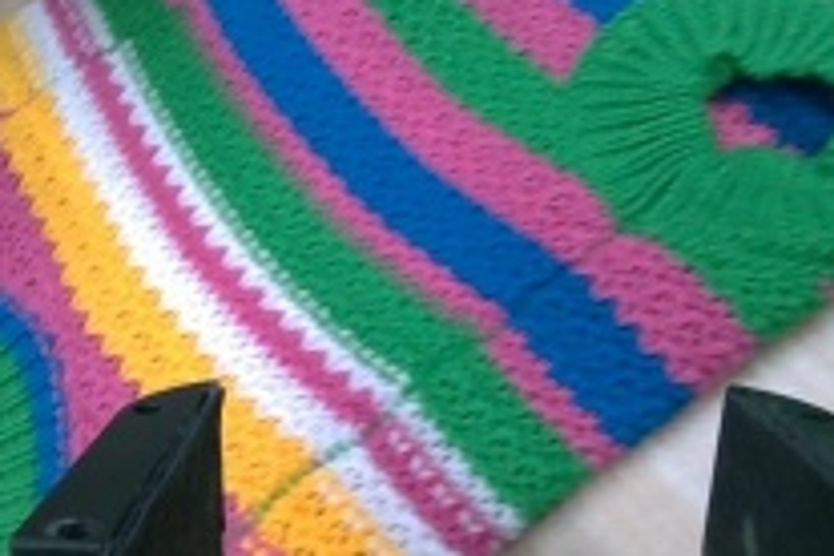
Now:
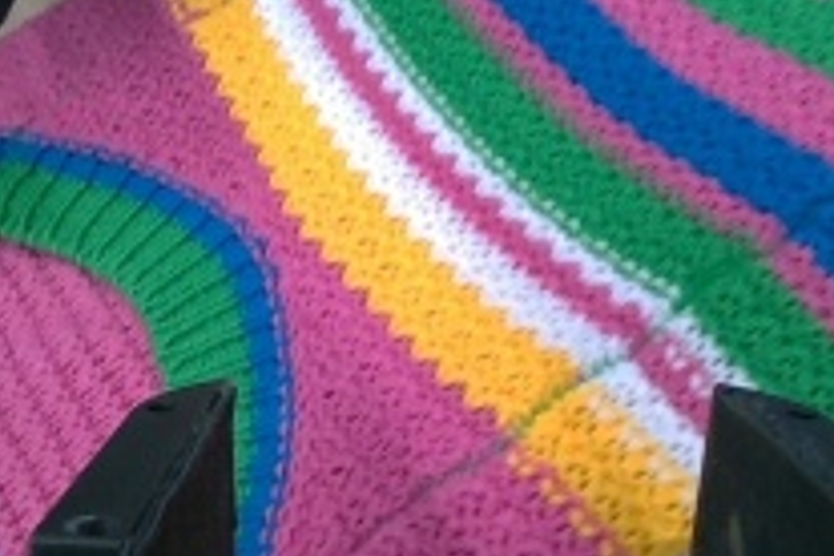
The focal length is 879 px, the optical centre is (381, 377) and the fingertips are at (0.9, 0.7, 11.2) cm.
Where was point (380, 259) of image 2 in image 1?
[152, 353]
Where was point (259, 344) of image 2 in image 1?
[44, 437]
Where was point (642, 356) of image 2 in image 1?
[371, 441]
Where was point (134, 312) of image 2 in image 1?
out of view
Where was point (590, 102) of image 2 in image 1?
[346, 192]
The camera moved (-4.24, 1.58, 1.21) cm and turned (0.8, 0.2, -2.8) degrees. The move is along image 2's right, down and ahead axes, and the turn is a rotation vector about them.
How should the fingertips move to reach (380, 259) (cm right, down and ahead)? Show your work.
Same point in image 1: (152, 353)
Lens distortion: small
Without the rotation = (152, 353) rotated by (-0.8, -0.2, 2.8) degrees = (150, 354)
Disparity in x = 150 − 380 = -230 px
Pixels from centre = 150 − 381 = -231 px
Depth = (focal length × move right − pixels from centre × move ahead) ÷ disparity = (879 × (-4.24) − (-231) × 1.21) ÷ (-230) = (-3726.96 − (-279.51)) ÷ (-230) = -3447.45 ÷ (-230) = 15.0 cm
Right of the camera = (x − centre x) × depth ÷ focal length = (380 − 381) × 15.0 ÷ 879 = 0.0 cm
Down from the camera = (y − centre y) × depth ÷ focal length = (259 − 377) × 15.0 ÷ 879 = -2.0 cm
From the fingertips = (right, down, depth) − fingertips = (0.0, -2.0, 15.0) − (0.9, 0.7, 11.2) = (-0.9, -2.7, 3.8) cm
If I closed now, would that point be between the fingertips? no
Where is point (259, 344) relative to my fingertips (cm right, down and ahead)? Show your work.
Same point in image 1: (44, 437)
Lens distortion: small
Without the rotation = (44, 437) rotated by (-0.8, -0.2, 2.8) degrees = (37, 433)
Disparity in x = 37 − 259 = -222 px
Pixels from centre = 37 − 381 = -344 px
Depth = (focal length × move right − pixels from centre × move ahead) ÷ disparity = (879 × (-4.24) − (-344) × 1.21) ÷ (-222) = (-3726.96 − (-416.24)) ÷ (-222) = -3310.72 ÷ (-222) = 14.9 cm
Right of the camera = (x − centre x) × depth ÷ focal length = (259 − 381) × 14.9 ÷ 879 = -2.1 cm
Down from the camera = (y − centre y) × depth ÷ focal length = (344 − 377) × 14.9 ÷ 879 = -0.6 cm
From the fingertips = (right, down, depth) − fingertips = (-2.1, -0.6, 14.9) − (0.9, 0.7, 11.2) = (-3.0, -1.3, 3.7) cm
If I closed now, would that point be between the fingertips? no
